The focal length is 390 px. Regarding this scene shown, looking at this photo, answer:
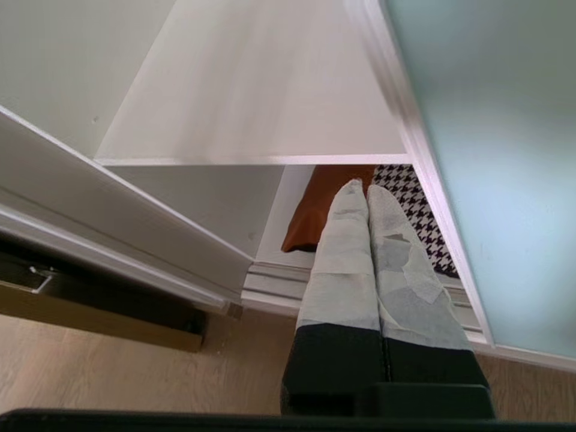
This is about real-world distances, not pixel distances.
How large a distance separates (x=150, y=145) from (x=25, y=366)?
117.1cm

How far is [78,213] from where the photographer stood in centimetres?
65.3

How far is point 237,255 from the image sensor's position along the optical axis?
972 mm

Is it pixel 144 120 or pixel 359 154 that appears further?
pixel 144 120

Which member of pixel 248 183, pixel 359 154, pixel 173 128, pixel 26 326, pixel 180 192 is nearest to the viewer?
pixel 359 154

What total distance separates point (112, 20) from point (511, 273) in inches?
27.64

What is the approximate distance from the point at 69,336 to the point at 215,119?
110.3cm

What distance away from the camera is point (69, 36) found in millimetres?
607

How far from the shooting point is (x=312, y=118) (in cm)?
42.9

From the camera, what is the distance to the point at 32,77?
0.573 m

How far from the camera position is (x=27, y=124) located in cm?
57.8

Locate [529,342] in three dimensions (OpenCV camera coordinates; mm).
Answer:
(404, 213, 602)

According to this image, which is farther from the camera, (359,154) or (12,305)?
(12,305)

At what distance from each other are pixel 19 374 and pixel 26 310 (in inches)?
33.12

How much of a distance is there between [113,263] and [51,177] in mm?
211

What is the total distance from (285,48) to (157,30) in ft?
1.078

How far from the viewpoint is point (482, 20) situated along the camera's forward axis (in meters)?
0.155

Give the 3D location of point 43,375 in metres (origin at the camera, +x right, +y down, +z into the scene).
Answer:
(-0.761, 0.502, 1.279)

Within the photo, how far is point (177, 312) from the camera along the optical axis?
1073mm

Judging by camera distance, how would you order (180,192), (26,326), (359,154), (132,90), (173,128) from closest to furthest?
(359,154) → (173,128) → (132,90) → (180,192) → (26,326)

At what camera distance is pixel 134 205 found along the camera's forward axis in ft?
2.411

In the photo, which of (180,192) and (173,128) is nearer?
(173,128)

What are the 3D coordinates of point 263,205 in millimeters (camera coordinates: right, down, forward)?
(-60, -27, 1010)
